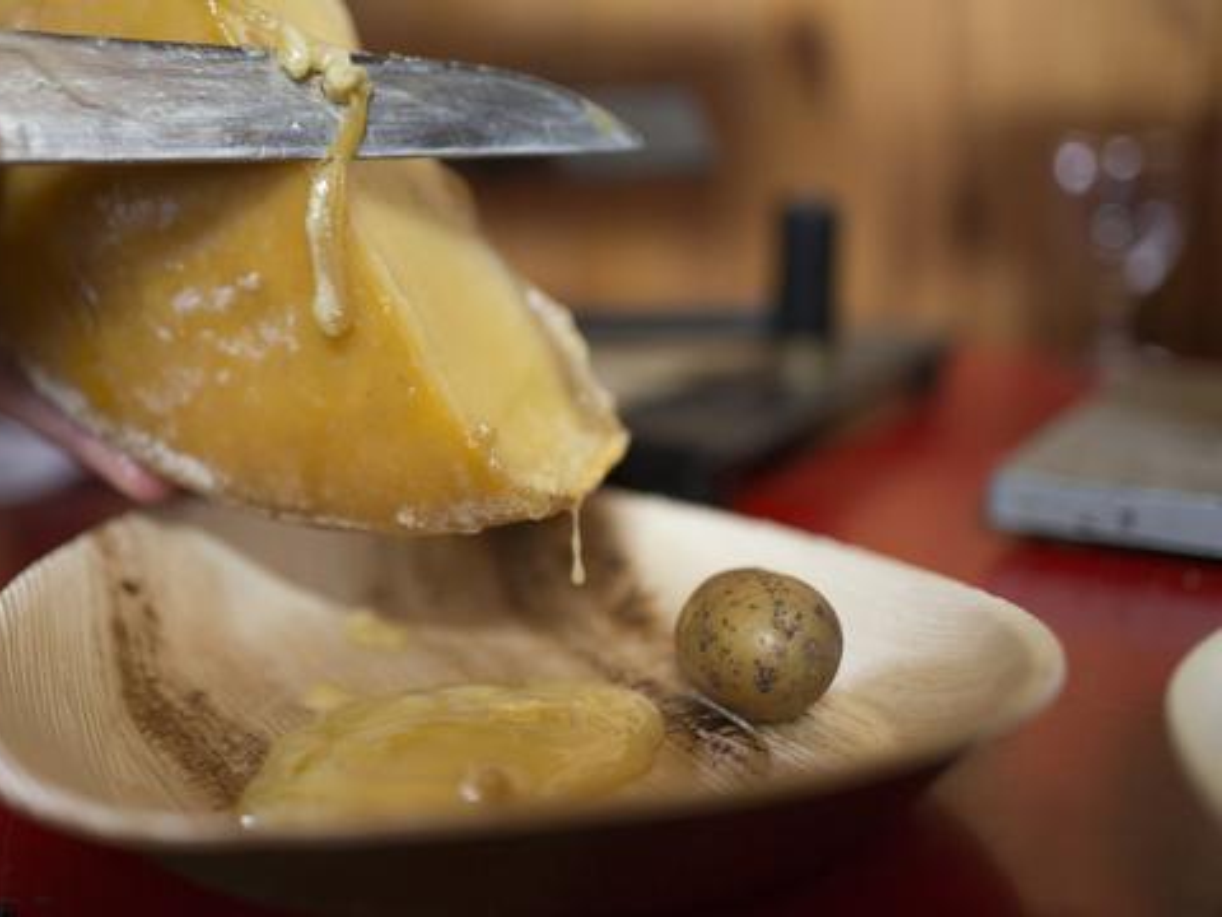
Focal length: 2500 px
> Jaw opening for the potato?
Roughly 34mm.
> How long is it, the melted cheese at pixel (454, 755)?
About 83mm, I think.
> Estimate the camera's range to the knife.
Roughly 525mm from the viewpoint.
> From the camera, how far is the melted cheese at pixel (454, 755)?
The camera is 492mm from the melted cheese at pixel (454, 755).
